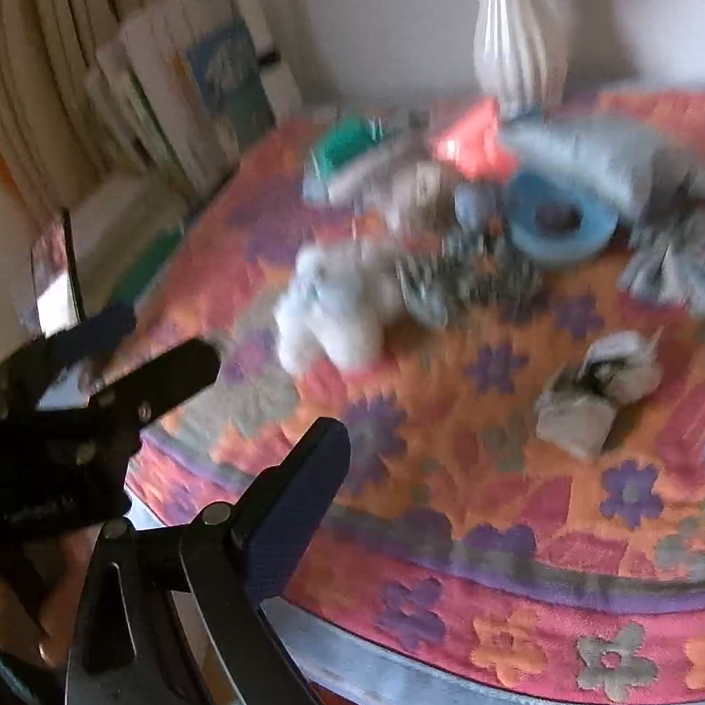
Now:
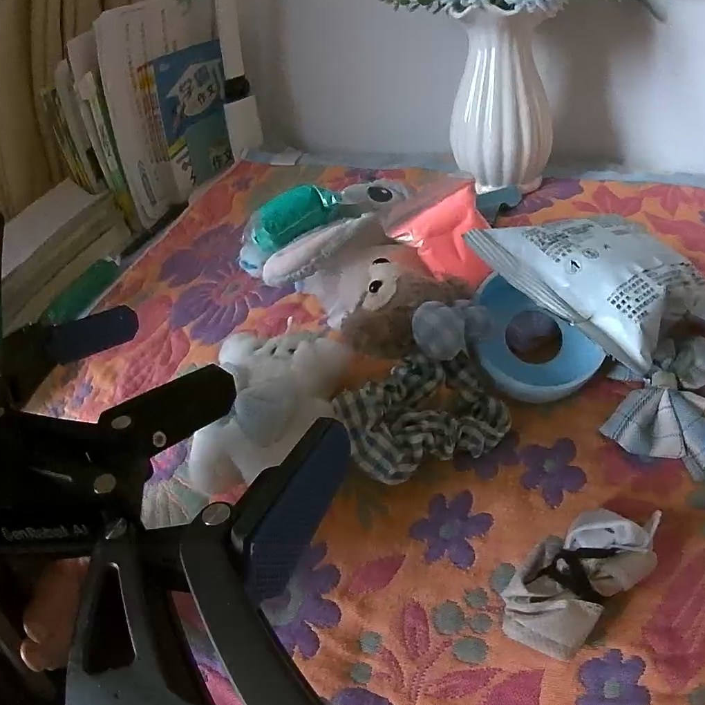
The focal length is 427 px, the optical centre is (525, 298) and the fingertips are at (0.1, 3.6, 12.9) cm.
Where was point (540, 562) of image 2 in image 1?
[565, 375]
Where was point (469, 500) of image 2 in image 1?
[510, 346]
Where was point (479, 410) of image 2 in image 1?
[515, 273]
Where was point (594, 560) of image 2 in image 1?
[608, 367]
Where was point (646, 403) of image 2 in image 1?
[653, 257]
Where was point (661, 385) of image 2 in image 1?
[665, 243]
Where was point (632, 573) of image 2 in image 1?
[641, 381]
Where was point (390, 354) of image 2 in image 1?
[441, 232]
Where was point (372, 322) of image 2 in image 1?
[423, 213]
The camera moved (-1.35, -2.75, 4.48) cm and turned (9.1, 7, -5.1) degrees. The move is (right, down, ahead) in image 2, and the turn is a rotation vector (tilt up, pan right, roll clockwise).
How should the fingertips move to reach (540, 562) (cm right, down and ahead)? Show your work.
Same point in image 1: (565, 375)
Lens distortion: too large to triangulate
Depth by eye ~ 12.4 cm
Right of the camera ~ 0.5 cm
Down from the camera ~ 8.9 cm
From the fingertips = (right, down, depth) - fingertips = (0.5, 8.9, 12.4) - (0.1, 3.6, 12.9) = (0.4, 5.3, -0.5) cm
Would the fingertips close on that exact spot? no
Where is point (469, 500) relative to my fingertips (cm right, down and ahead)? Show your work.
Same point in image 1: (510, 346)
Lens distortion: too large to triangulate
Depth by eye ~ 15.6 cm
Right of the camera ~ -2.2 cm
Down from the camera ~ 8.1 cm
From the fingertips = (right, down, depth) - fingertips = (-2.2, 8.1, 15.6) - (0.1, 3.6, 12.9) = (-2.3, 4.5, 2.7) cm
Would the fingertips close on that exact spot? no
